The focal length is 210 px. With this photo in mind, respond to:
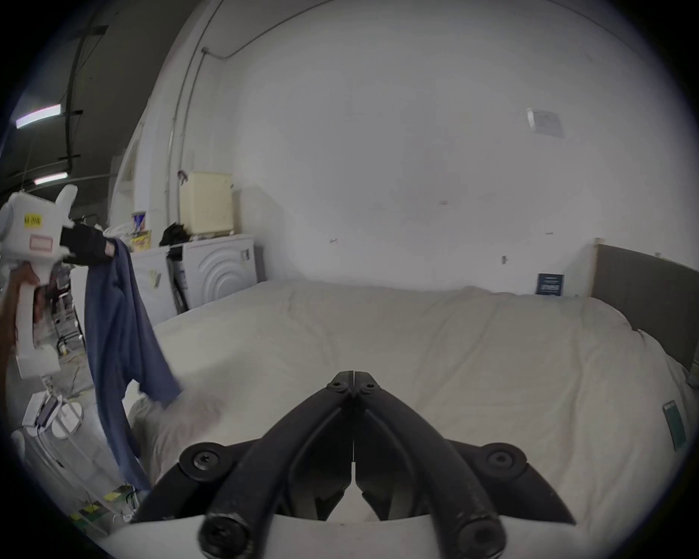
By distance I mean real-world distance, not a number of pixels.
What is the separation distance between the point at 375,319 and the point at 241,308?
23.47 inches

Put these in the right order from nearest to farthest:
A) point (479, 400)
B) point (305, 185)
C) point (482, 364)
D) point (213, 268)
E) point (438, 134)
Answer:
1. point (479, 400)
2. point (482, 364)
3. point (438, 134)
4. point (213, 268)
5. point (305, 185)

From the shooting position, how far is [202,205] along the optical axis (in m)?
1.206

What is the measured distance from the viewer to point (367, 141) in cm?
106.4

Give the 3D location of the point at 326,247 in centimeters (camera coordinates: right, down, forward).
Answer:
(-14.8, -20.2, 133.1)

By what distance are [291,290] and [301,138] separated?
3.376 ft

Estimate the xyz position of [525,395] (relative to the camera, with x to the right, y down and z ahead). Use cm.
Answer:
(36.0, 23.9, 29.3)

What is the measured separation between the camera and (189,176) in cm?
108.6

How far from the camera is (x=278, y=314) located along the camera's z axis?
0.802 meters

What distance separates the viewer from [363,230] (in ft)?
3.943

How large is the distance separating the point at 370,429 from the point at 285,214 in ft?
4.945

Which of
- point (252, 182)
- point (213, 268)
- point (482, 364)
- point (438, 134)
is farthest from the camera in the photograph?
point (252, 182)

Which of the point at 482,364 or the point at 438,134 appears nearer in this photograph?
the point at 482,364

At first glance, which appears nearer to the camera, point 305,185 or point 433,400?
point 433,400

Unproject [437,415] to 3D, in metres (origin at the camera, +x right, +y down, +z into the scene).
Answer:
(0.160, 0.247, 0.313)

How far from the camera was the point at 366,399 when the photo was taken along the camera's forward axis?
0.269 ft

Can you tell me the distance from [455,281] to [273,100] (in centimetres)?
187.6

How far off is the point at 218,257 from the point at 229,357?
0.863 m

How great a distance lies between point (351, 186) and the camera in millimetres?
1170

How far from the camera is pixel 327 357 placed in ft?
1.697

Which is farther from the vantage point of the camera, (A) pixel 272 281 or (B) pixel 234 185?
(B) pixel 234 185

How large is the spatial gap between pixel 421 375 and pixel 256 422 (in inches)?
14.02

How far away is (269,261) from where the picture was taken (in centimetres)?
156.8
